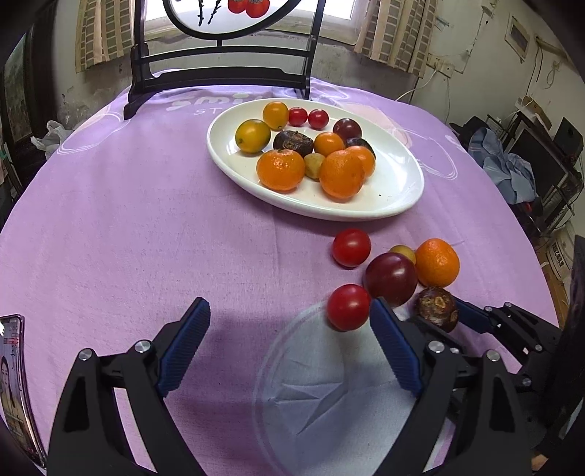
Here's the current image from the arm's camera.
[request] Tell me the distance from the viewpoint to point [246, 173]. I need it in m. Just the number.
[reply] 0.215
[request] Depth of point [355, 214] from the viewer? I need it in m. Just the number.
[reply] 0.163
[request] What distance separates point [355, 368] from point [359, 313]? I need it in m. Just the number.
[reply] 0.041
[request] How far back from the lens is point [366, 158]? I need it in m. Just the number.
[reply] 0.214
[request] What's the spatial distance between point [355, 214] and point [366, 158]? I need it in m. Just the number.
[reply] 0.089
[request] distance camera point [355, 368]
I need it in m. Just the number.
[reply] 0.130
